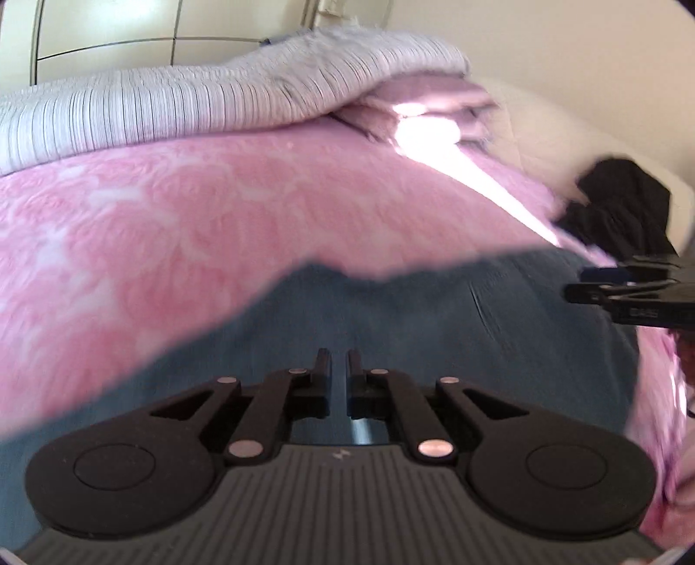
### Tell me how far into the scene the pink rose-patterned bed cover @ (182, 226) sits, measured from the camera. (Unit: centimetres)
29.3 centimeters.

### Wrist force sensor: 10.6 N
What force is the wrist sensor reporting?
10.6 N

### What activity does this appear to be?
Handling a cloth on a bed, perhaps folding it

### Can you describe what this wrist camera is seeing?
The camera looks across a bed with pink rose-patterned bedding and a dark blue-grey cloth lying on it. A striped rolled-up fabric and some pinkish pillows are further back, with a black cloth off to the right. The gripper's dark jaws fill the bottom, and part of another dark gripper shows at the right edge.

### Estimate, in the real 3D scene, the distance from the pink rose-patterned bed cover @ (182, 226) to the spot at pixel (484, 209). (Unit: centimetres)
Close to 43.6 centimeters.

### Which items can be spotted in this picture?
A bed with pink rose-patterned bedding, a dark blue-grey cloth, a striped rolled fabric, pillows, a black cloth and dark grippers.

